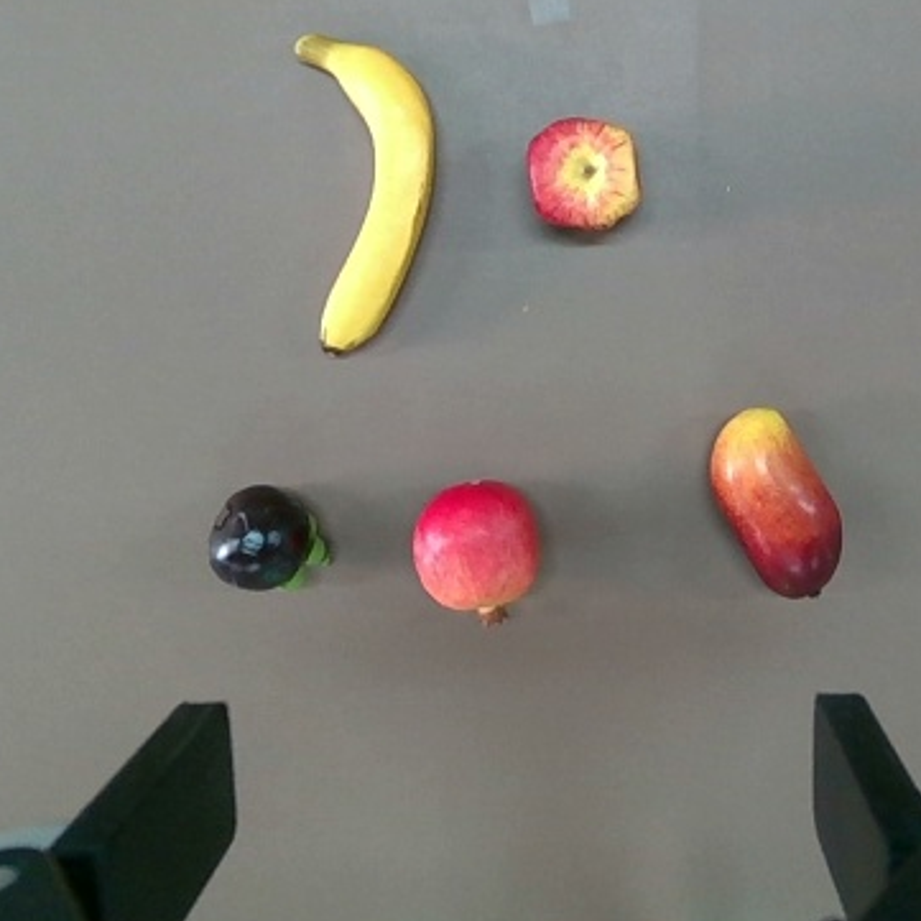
How much farther forward along the gripper's pointing direction is the apple at (585, 177) than the fingertips, in centimeters? Number only. Answer: 42.0
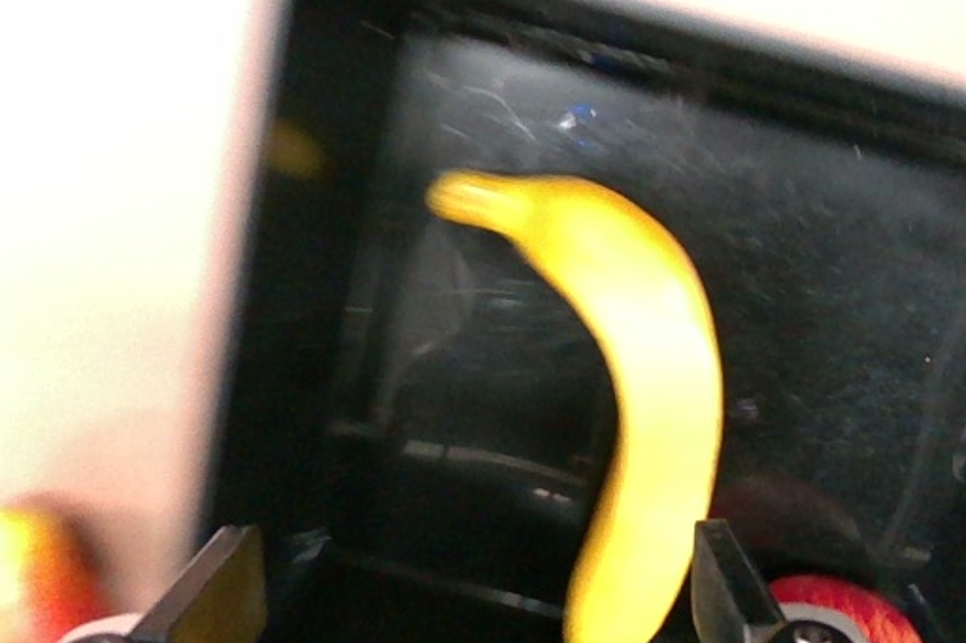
How much farther forward along the gripper's pointing direction is the apple at (885, 628) than the fingertips, in centimeters? Number only. Answer: 7.7
